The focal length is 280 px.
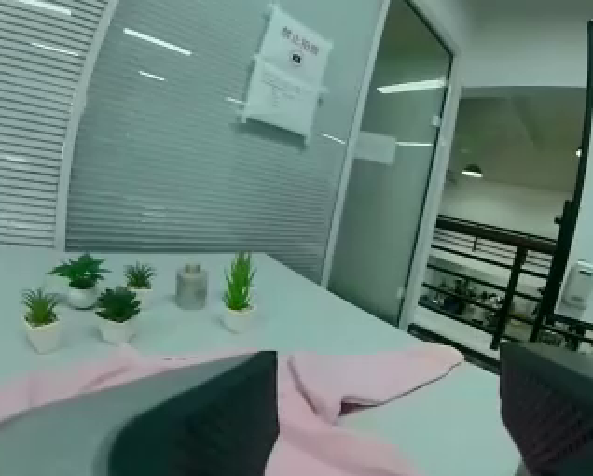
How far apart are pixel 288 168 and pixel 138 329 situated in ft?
2.882

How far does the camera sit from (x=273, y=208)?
1220 mm

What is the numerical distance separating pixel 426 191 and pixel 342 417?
1971 millimetres

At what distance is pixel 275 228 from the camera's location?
1.252m

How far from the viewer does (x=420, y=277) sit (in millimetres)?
2077

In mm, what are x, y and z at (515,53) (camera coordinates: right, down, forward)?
(1607, -1463, 1461)

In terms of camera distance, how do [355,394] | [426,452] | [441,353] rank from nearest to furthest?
[426,452] < [355,394] < [441,353]

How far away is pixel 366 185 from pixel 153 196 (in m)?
1.171

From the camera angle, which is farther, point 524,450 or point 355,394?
point 355,394

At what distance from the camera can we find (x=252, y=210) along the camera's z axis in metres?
1.170

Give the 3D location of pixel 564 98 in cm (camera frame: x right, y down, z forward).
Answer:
(190.9, -105.1, 130.2)

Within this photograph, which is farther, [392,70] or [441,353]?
[392,70]

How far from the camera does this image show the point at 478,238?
1844mm

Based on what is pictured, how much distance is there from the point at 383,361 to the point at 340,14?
4.681 ft

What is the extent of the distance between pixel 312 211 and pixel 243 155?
1.405 ft

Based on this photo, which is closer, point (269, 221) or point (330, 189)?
point (269, 221)

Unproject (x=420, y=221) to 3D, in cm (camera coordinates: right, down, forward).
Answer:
(95.3, -12.5, 203.3)

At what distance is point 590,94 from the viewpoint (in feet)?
1.378

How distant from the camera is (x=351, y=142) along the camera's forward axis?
1357 mm

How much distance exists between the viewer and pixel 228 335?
1.775ft

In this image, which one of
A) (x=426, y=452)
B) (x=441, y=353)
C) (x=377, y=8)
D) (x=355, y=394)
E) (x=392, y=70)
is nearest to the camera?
(x=426, y=452)

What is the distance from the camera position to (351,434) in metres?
0.321

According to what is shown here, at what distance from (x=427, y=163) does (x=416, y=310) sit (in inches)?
51.66
